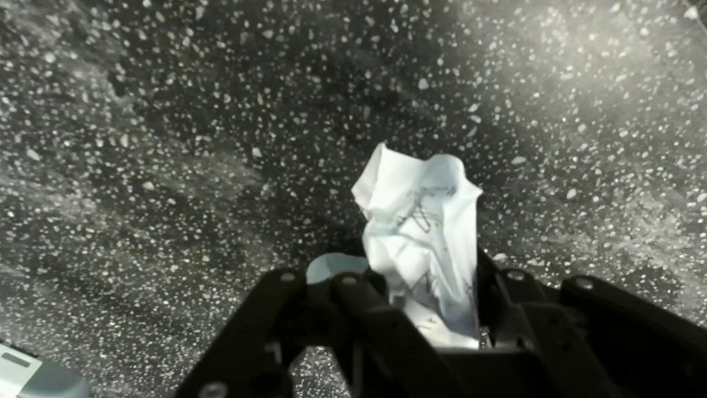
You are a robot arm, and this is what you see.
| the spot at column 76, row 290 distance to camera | 21.0 cm |
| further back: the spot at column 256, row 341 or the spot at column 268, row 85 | the spot at column 268, row 85 |
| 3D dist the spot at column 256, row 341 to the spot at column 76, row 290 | 16.7 cm |
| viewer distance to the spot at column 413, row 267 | 13.8 cm |
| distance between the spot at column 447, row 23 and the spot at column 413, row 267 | 8.0 cm |
